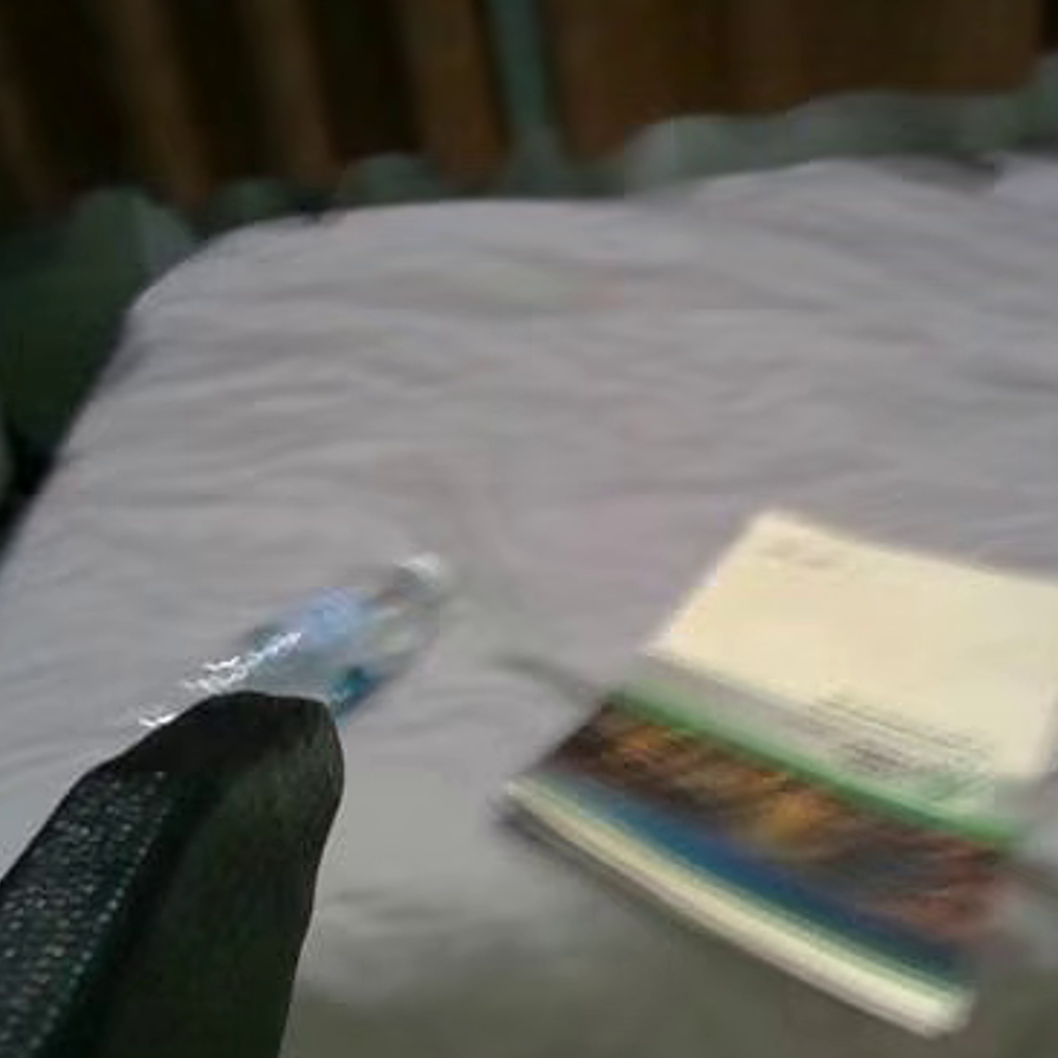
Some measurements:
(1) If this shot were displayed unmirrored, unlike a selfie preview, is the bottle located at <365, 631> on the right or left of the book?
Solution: left
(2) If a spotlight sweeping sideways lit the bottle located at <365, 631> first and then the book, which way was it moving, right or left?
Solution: right
